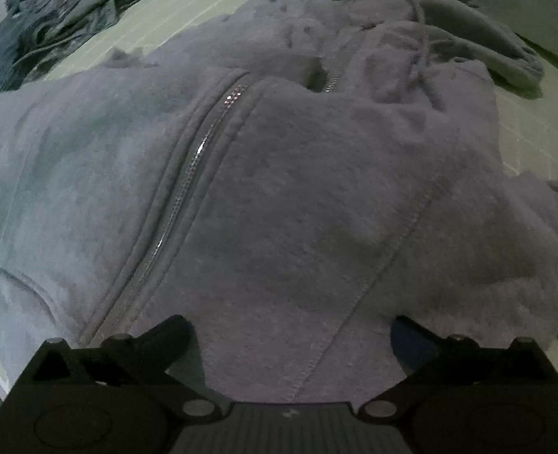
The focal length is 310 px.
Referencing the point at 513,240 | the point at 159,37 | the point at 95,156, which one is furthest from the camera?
the point at 159,37

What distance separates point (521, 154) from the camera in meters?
0.187

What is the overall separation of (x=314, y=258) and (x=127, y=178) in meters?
0.093

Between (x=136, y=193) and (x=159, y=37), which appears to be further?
(x=159, y=37)

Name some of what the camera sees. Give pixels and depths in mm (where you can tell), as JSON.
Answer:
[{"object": "green gridded mat", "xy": [537, 127], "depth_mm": 201}, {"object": "dark blue-grey garment", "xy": [55, 28]}, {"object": "grey zip-up hoodie", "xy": [290, 176], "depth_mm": 122}]

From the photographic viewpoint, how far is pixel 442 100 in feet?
0.601

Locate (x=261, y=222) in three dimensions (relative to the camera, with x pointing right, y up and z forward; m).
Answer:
(-0.007, 0.002, 0.124)

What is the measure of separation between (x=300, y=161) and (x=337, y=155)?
0.051 feet

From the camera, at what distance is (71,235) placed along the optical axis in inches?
5.39

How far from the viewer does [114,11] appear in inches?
11.31

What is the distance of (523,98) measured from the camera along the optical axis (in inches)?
8.45

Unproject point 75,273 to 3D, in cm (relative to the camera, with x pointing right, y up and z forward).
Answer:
(-10.7, -2.3, 13.3)

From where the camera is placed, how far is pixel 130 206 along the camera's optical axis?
0.417ft

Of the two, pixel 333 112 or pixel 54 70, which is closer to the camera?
pixel 333 112

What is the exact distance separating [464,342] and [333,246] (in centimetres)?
6.2

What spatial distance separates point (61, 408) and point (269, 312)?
0.297 feet

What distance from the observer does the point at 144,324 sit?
124 millimetres

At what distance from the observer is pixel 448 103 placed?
0.183 m
